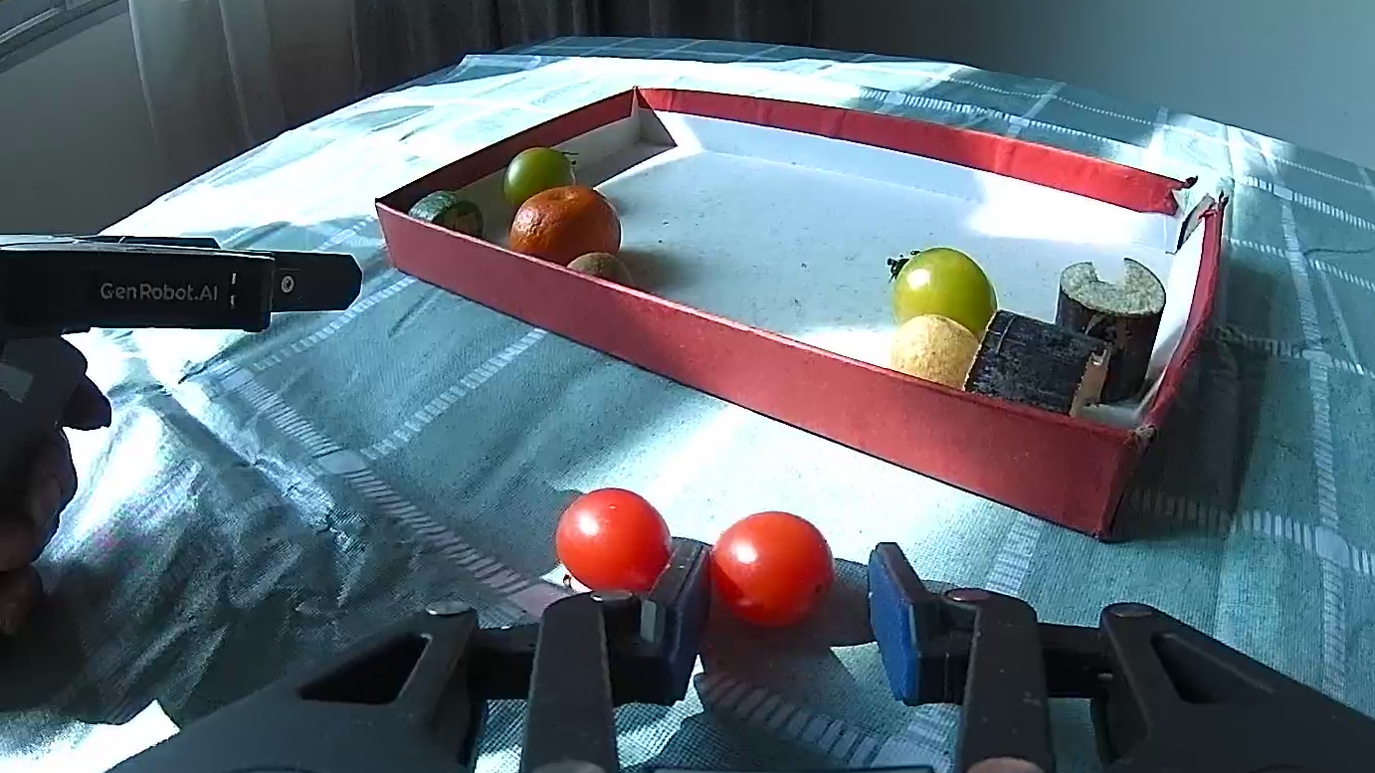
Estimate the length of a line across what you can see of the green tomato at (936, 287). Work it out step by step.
Actual span ≈ 3.3 cm
Opposite edges: (893, 280), (995, 298)
Span in the image = √((995 − 893)² + (298 − 280)²) = 104 px
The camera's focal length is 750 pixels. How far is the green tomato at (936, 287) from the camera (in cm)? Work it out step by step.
Distance from the camera = focal length × actual span / span in the image = 750 × 3.3 / 104 = 23.8 cm
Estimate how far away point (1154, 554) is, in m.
0.17
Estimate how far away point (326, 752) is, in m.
0.05
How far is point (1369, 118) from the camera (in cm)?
73.5
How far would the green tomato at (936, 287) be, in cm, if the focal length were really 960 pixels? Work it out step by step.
Distance from the camera = focal length × actual span / span in the image = 960 × 3.3 / 104 = 30.5 cm
